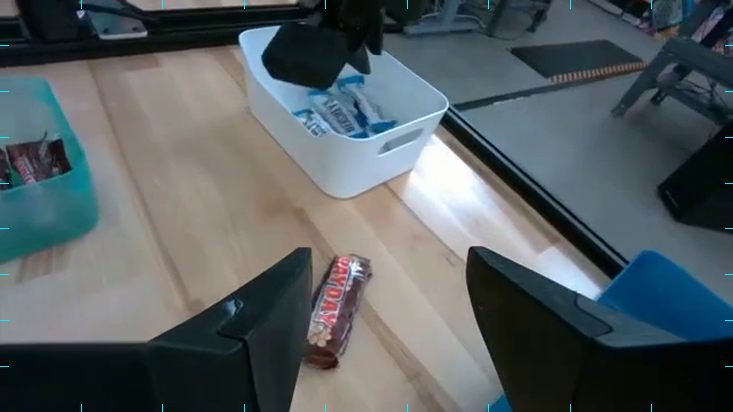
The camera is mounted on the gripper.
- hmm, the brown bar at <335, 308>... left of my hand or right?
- Hmm, left.
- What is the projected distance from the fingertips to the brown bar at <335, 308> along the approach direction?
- 4.7 in more.
